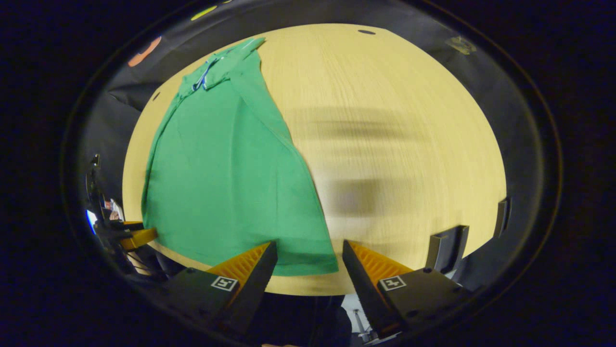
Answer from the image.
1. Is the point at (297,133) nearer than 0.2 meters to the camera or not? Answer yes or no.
yes
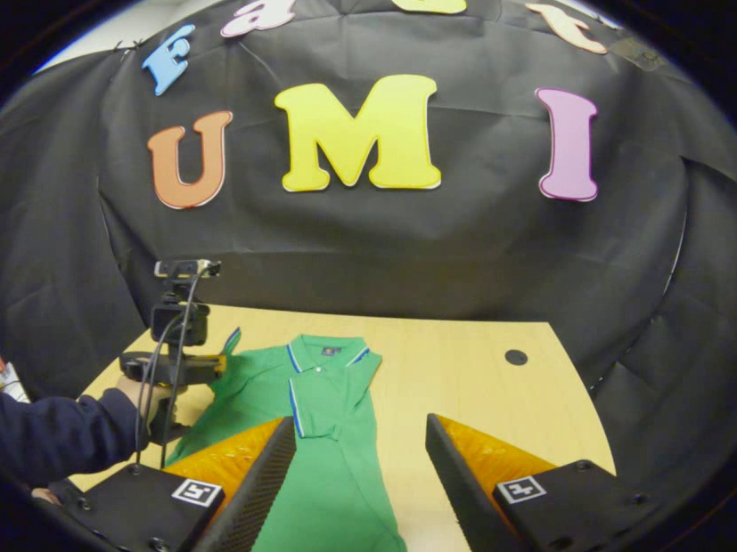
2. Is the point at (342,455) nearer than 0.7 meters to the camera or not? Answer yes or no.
yes
